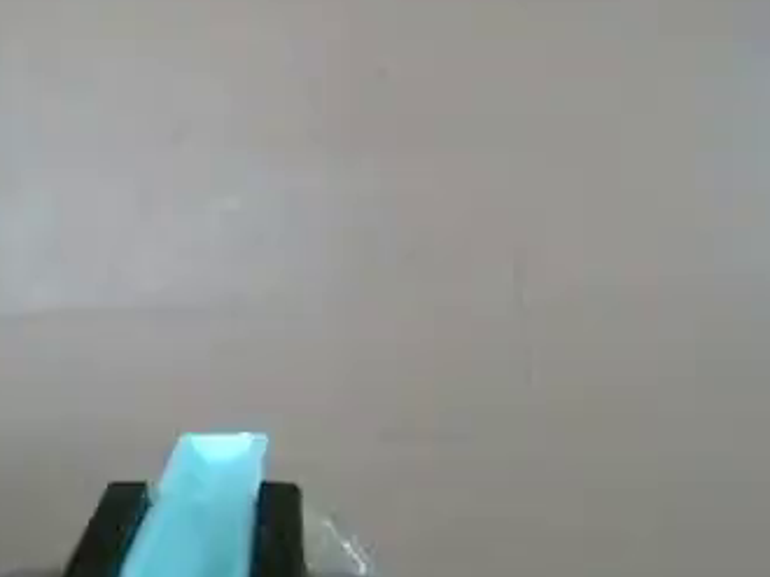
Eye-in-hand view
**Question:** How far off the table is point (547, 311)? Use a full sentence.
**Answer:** Measured up from the table, point (547, 311) is at 0.0 centimeters.

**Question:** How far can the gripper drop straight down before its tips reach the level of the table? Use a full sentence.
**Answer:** The fingertips are 27.8 centimeters off the table.

